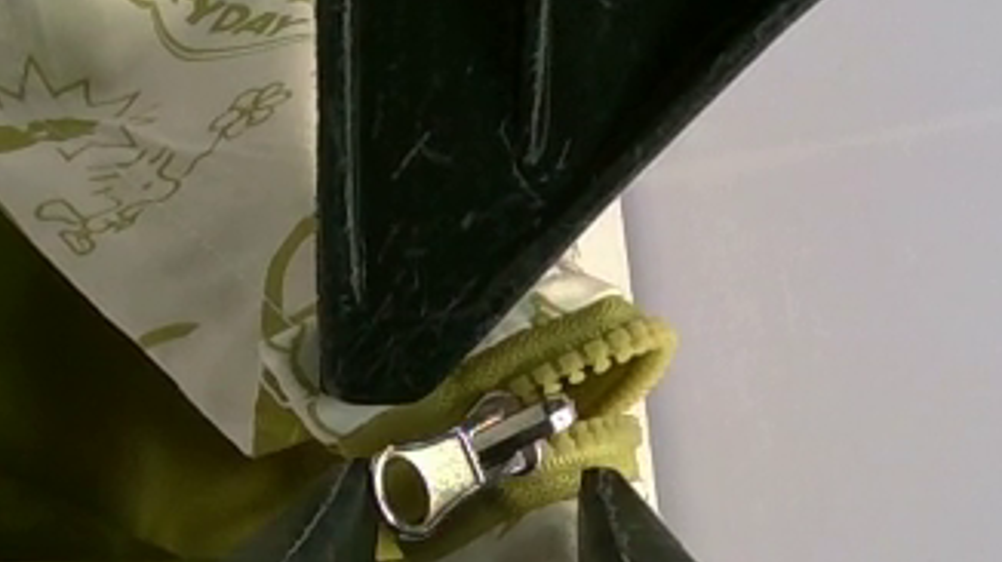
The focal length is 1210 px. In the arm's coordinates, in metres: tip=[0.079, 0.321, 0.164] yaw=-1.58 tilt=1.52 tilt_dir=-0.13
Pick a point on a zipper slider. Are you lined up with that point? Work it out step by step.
Zipper slider: at (422, 480)
Spot straight below the gripper: (450, 496)
Error right in the image ≈ -0.004 m
Error up in the image ≈ 0.001 m
Image right, in the arm's axes = (cos(yaw), sin(yaw)) = (cos(-1.58), sin(-1.58)) = (-0.009, -1.000)
Image up, in the arm's axes = (-sin(yaw), cos(yaw)) = (1.000, -0.009)
Move = error right · image right + error up · image up = -0.004 · (-0.009, -1.000) + 0.001 · (1.000, -0.009) = (0.001, 0.004) m
Target = tip + move = (0.079, 0.321) + (0.001, 0.004) = (0.080, 0.325) m
Length of the move = √(0.001² + 0.004²) = 0.004 m
Lined up (within 0.02 m)? 0.004 < 0.02, so yes
